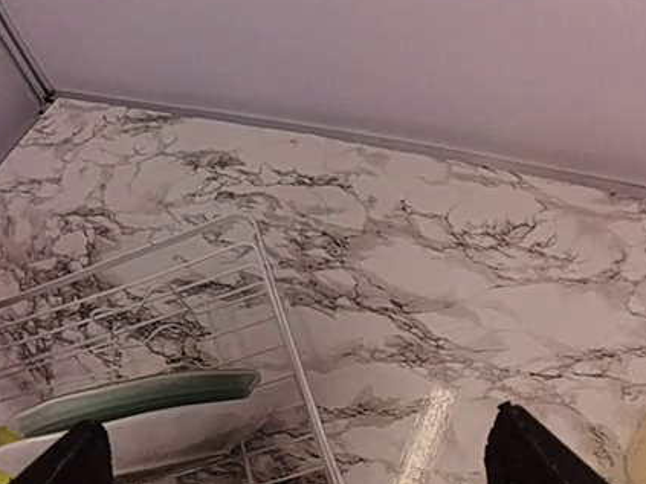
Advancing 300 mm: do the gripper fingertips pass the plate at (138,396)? Yes.
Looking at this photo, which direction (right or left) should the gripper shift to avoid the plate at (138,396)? right
